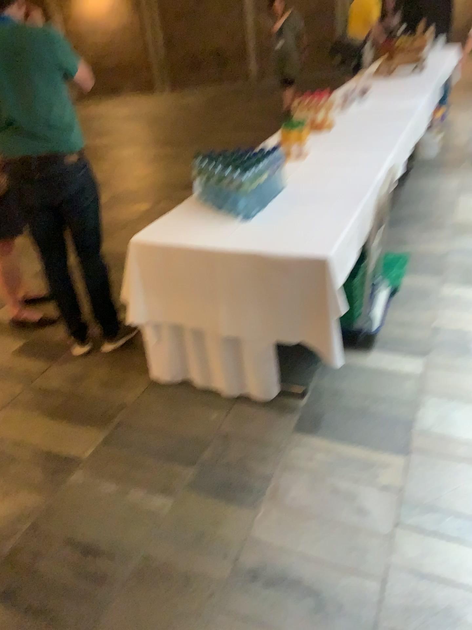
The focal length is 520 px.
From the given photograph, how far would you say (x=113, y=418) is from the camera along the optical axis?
2242 millimetres

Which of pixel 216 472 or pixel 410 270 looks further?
pixel 410 270

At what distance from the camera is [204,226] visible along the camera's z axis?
2139 mm

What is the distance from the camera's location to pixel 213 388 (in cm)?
236

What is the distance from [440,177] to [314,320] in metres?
2.68

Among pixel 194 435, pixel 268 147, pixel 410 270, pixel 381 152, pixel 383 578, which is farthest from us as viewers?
pixel 410 270

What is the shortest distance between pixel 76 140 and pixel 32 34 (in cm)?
43

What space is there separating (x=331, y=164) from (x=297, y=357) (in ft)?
2.94

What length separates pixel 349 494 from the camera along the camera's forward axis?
1.78 m

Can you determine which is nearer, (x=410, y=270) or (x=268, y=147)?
(x=268, y=147)

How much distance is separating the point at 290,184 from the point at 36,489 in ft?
5.24

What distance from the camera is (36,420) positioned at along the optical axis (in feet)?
7.48

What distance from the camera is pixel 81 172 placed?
7.97 feet

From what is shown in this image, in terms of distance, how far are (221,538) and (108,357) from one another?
1.23m

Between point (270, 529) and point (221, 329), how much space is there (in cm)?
88

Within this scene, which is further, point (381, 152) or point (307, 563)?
point (381, 152)

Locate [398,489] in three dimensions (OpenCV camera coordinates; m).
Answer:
(0.55, 0.61, 1.77)

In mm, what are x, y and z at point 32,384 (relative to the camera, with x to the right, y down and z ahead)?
(-976, 364, 2516)

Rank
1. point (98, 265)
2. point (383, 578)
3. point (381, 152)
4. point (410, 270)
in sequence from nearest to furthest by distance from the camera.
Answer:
point (383, 578) < point (381, 152) < point (98, 265) < point (410, 270)

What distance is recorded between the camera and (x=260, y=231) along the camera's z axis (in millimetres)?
2004

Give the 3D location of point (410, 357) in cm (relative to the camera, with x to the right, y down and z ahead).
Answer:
(78, 22, 233)

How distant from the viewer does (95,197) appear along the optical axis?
2.62 meters

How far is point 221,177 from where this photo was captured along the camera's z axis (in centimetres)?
225
